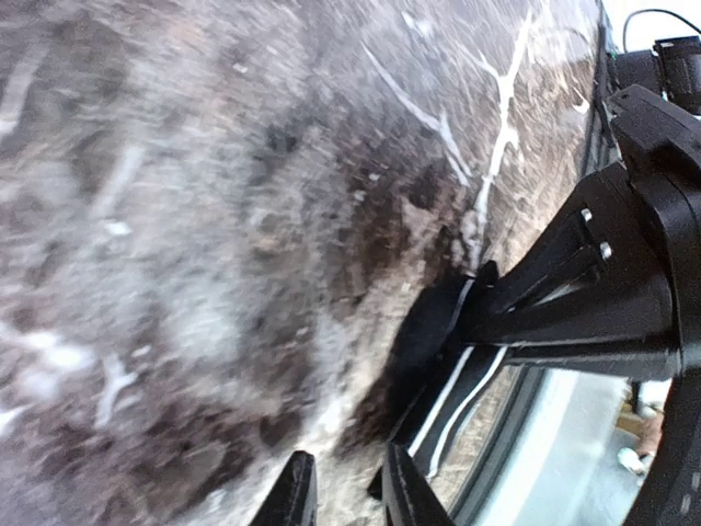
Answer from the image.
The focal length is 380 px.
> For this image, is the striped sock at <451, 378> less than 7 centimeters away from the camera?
no
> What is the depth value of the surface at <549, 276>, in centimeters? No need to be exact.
12 centimeters
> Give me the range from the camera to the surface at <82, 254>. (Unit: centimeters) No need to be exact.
7 centimeters
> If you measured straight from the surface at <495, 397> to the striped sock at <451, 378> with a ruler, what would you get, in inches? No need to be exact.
3 inches
